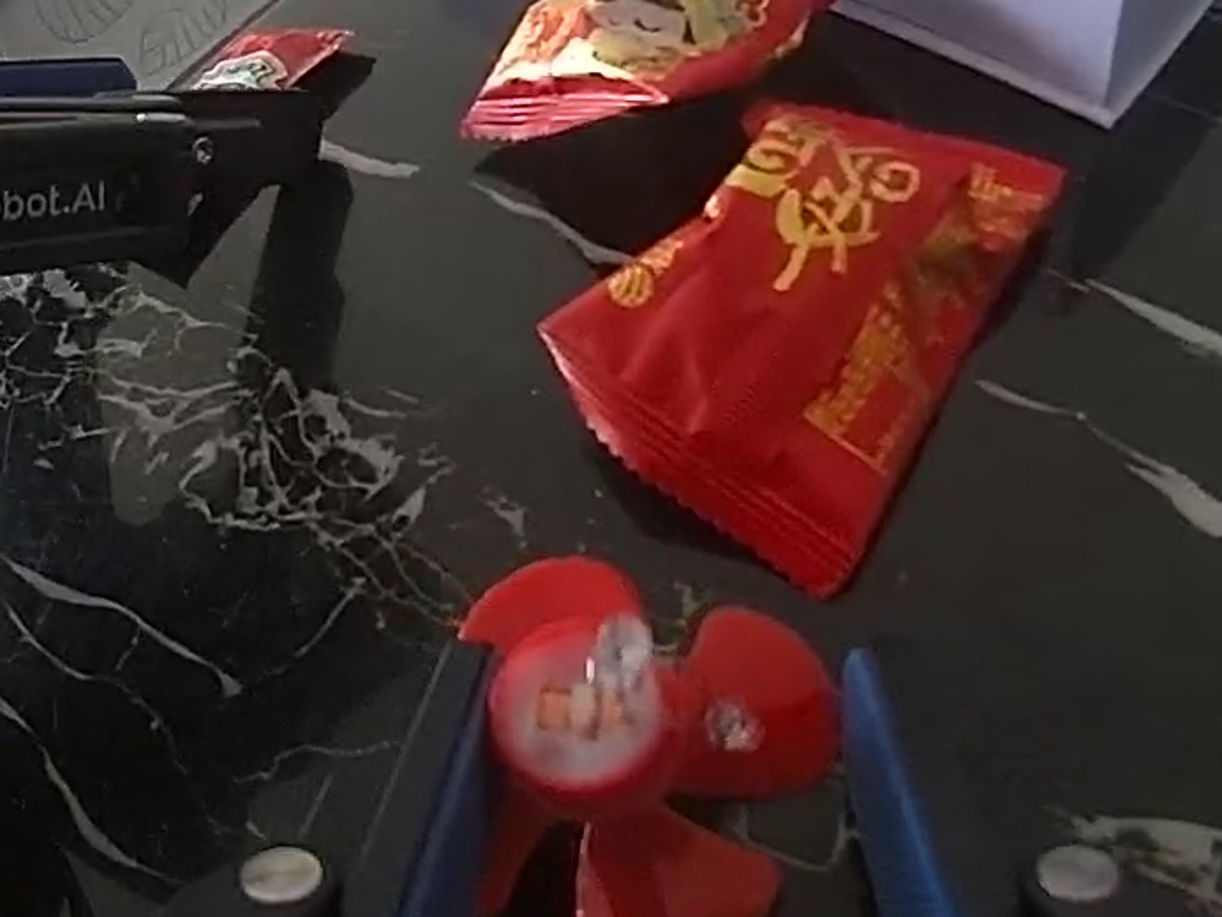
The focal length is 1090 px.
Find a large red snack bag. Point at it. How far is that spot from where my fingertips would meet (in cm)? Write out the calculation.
Where the fingertips would meet: at (681, 680), depth ≈ 12.9 cm
Large red snack bag: at (766, 365), depth ≈ 13.9 cm
Forward = object depth - fingertip depth = 13.9 - 12.9 = 1.0 cm
Right of the fingertips ≈ 1.1 cm
Down from the fingertips ≈ -3.9 cm
Straight-line distance = √(forward² + right² + down²) = √(1.0² + 1.1² + (-3.9)²) = 4.2 cm
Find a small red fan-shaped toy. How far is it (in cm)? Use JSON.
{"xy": [598, 723], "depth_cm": 10.4}
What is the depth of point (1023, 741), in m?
0.123
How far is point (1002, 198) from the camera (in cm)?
16.3
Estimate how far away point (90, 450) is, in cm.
17.0
